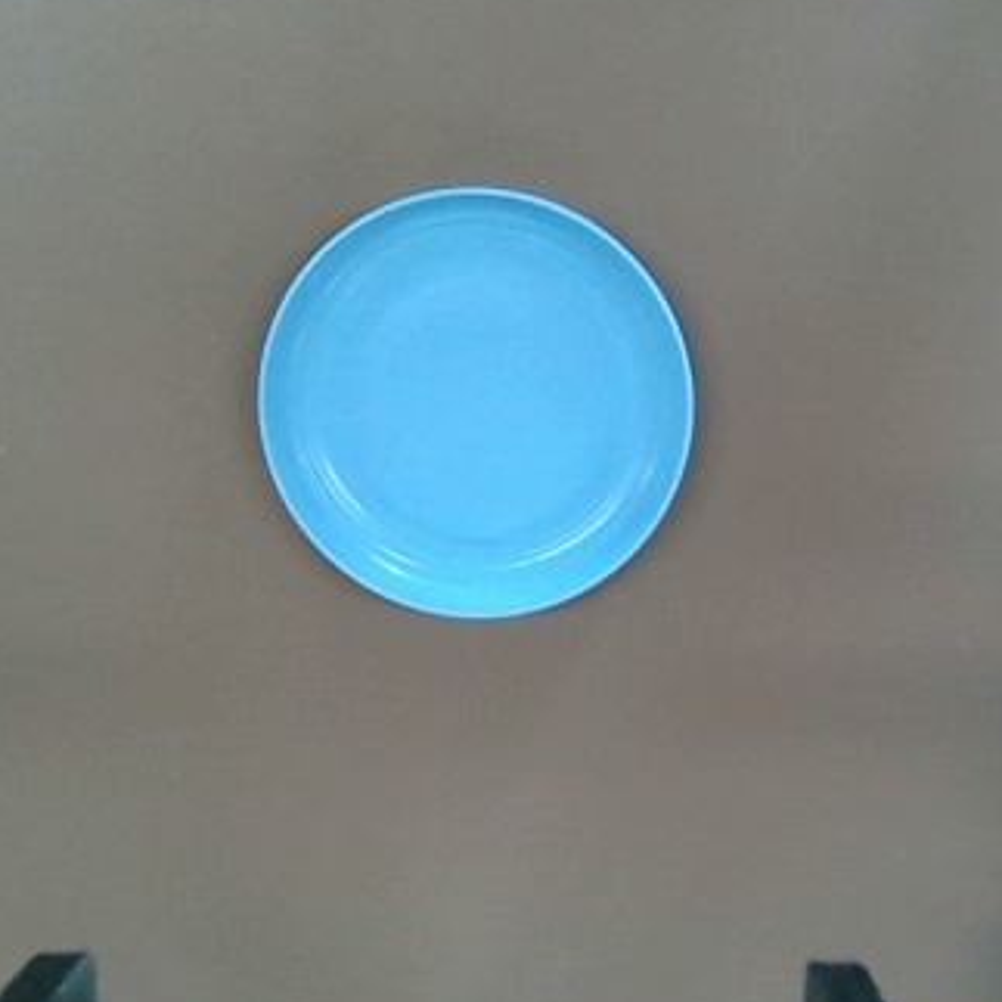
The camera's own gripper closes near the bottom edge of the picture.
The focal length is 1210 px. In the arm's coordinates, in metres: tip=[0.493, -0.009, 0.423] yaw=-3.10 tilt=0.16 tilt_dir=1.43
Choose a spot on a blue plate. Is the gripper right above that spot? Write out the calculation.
Blue plate: pixel (476, 380)
Where the gripper would land: (534, 439)
Gap right in the picture ~ -0.027 m
Gap up in the picture ~ 0.028 m
Picture right, in the arm's axes = (cos(yaw), sin(yaw)) = (cos(-3.10), sin(-3.10)) = (-0.999, -0.042)
Picture up, in the arm's axes = (-sin(yaw), cos(yaw)) = (0.042, -0.999)
Move = gap right * picture right + gap up * picture up = -0.027 * (-0.999, -0.042) + 0.028 * (0.042, -0.999) = (0.028, -0.027) m
Target = tip + move = (0.493, -0.009) + (0.028, -0.027) = (0.521, -0.036) m
Distance to move = sqrt(0.028**2 + (-0.027)**2) = 0.039 m
Lined up (within 0.02 m)? 0.039 >= 0.02, so no
